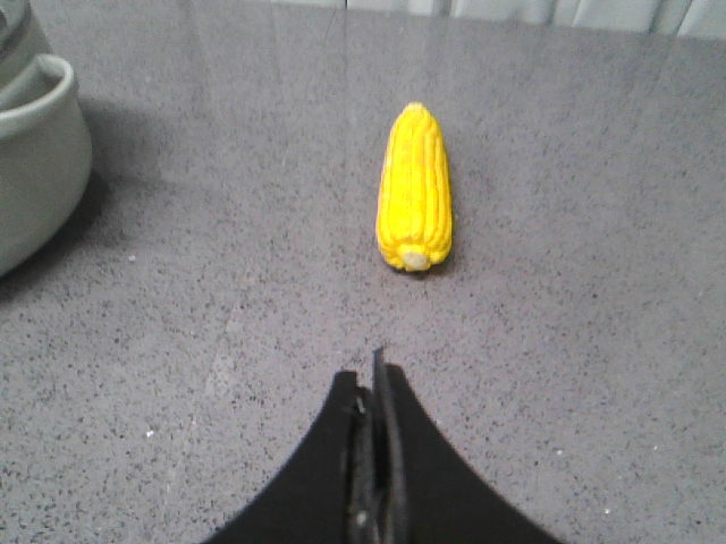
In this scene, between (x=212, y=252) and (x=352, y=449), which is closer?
(x=352, y=449)

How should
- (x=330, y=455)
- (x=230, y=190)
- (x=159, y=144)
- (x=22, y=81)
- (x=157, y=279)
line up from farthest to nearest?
(x=159, y=144)
(x=230, y=190)
(x=157, y=279)
(x=22, y=81)
(x=330, y=455)

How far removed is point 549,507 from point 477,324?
4.50 inches

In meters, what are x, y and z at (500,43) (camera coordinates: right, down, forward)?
(0.157, -0.239, 0.625)

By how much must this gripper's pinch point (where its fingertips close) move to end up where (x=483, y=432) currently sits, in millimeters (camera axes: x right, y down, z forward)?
(66, 64, 194)

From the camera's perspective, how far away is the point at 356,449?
87 mm

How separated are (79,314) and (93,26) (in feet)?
1.323

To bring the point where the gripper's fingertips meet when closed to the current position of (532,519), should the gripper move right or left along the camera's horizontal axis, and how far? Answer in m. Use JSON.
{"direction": "right", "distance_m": 0.083}

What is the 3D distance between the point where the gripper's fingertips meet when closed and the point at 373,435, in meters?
0.021

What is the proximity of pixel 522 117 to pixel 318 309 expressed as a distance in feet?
0.961

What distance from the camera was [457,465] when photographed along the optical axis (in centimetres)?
7.8

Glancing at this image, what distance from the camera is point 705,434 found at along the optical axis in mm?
315

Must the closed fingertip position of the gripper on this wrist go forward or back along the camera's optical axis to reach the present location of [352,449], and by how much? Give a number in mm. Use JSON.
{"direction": "back", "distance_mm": 32}

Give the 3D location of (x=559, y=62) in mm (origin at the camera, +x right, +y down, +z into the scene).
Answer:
(213, -209, 599)

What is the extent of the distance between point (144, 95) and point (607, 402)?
18.24 inches

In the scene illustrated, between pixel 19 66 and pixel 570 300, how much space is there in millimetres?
363

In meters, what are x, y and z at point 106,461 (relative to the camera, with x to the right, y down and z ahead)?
(-0.132, 0.106, 0.293)

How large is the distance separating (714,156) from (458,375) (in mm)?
336

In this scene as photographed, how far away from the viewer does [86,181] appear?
1.315 feet

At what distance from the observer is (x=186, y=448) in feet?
0.982

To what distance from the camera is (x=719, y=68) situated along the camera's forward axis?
601 mm

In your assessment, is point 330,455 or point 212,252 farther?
point 212,252

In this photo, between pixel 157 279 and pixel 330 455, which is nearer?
pixel 330 455

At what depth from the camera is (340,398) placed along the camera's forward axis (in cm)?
9.9

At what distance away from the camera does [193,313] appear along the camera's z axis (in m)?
0.358

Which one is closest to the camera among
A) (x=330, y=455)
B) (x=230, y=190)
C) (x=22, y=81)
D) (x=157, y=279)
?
(x=330, y=455)

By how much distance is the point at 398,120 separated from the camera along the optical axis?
453 mm
